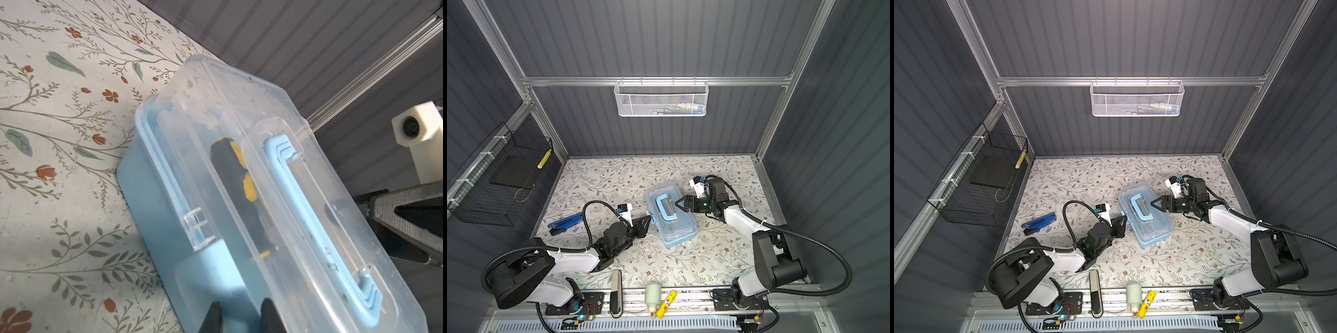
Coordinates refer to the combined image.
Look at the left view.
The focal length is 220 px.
- How far from the tips of my gripper is the light-blue latch located at 232,282? Tell me briefly.
- My estimate: 13 millimeters.
- how much further does the gripper need to advance to be level with the black-and-yellow screwdriver located at 232,164
Tell me briefly.
- Roughly 56 millimeters.
- Does the hand have to go higher or lower in its camera image to point at the black-and-yellow screwdriver located at 232,164? Answer in a sentence.
- Move the hand up.
